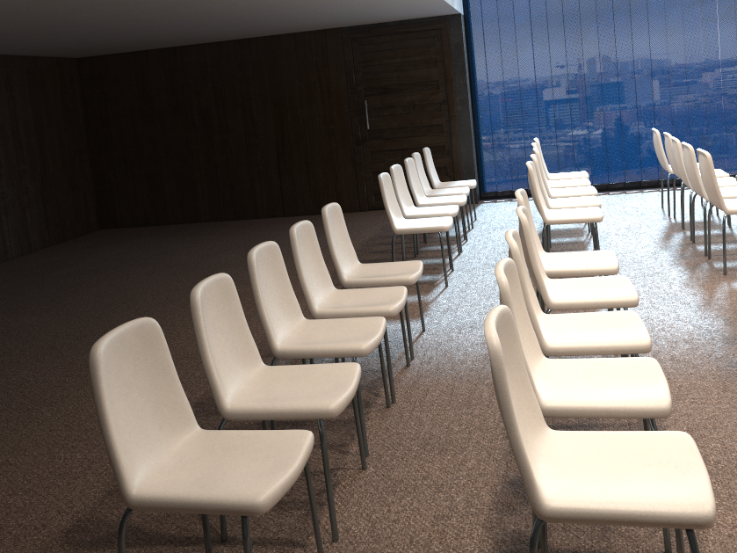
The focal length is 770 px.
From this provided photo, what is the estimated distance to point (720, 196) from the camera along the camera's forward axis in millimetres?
5433

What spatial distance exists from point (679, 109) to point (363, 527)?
805 centimetres

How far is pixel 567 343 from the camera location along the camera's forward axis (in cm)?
312

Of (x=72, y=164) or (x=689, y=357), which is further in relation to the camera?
(x=72, y=164)

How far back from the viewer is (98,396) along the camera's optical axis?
90.5 inches

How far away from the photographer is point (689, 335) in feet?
14.5

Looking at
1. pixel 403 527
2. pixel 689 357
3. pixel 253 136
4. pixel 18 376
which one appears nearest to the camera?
pixel 403 527

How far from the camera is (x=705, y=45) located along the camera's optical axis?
903 centimetres

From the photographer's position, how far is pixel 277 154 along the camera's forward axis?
10.4 metres

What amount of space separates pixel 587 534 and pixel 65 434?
2.63m

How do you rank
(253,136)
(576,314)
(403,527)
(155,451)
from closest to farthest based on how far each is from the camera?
(155,451) → (403,527) → (576,314) → (253,136)

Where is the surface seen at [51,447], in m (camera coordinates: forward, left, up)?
(3.93, 1.52, -0.81)

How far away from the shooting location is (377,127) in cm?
1001

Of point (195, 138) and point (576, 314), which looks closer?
point (576, 314)

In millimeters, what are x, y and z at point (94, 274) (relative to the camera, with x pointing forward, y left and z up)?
(8031, 2785, 33)

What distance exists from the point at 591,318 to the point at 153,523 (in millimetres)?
1962

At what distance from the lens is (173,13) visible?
6918 mm

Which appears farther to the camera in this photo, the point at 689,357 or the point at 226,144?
the point at 226,144

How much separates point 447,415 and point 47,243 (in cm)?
787

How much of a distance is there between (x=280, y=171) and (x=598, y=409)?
27.3 feet

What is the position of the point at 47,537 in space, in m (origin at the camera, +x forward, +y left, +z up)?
(3.12, 1.20, -0.97)

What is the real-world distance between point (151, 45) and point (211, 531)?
322 inches

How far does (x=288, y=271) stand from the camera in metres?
7.21
